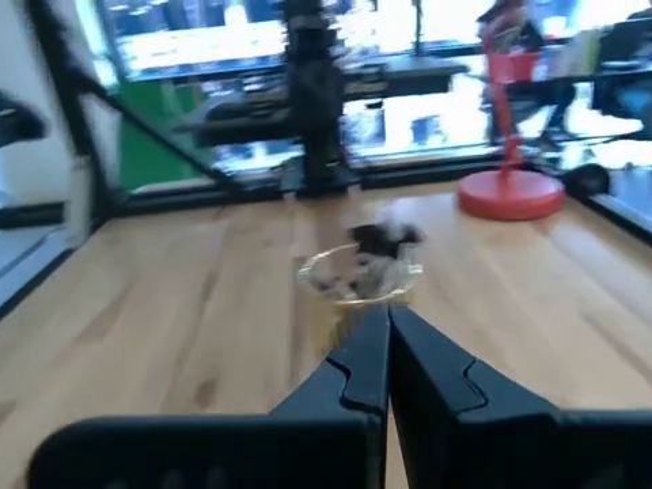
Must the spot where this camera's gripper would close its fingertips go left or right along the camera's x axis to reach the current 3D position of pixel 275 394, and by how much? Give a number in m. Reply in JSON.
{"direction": "left", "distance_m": 0.056}

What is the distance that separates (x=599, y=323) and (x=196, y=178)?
0.73 m

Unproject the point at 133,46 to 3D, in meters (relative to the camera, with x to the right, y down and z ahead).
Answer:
(-1.046, -1.079, 2.459)

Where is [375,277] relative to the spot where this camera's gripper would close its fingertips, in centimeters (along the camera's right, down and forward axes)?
(2.1, 0.5, 21.7)

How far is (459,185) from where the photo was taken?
673 millimetres

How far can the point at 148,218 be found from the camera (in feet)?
2.52

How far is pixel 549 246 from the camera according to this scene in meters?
0.52

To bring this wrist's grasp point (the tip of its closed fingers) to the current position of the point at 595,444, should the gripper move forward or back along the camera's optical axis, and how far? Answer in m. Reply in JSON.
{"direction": "back", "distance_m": 0.074}

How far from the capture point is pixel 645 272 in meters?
0.45

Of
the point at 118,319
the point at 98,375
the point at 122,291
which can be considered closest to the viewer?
the point at 98,375

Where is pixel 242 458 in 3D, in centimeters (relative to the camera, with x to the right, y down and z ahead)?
(-0.7, 1.7, 3.6)

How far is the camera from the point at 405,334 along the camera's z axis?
0.09 m

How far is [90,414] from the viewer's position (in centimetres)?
35.3

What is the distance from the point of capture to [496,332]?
15.22 inches

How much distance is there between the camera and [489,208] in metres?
0.61

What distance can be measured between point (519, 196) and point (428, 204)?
5.39 inches

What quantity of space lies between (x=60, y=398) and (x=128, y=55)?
254.9cm

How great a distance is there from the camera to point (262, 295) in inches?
19.38

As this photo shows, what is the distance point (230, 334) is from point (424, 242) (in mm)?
274

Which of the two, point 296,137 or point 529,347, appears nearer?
point 529,347

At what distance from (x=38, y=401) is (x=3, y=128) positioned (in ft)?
2.38

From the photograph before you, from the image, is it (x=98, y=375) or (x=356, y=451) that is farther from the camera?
(x=98, y=375)

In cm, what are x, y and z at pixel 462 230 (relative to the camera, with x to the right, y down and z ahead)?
(18.5, -1.9, 59.1)

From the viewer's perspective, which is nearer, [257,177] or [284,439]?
[284,439]

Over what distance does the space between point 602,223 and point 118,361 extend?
58.7 cm

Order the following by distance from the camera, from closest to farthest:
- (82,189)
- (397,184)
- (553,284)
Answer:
(553,284), (82,189), (397,184)

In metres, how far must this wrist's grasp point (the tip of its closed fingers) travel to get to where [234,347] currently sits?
0.33
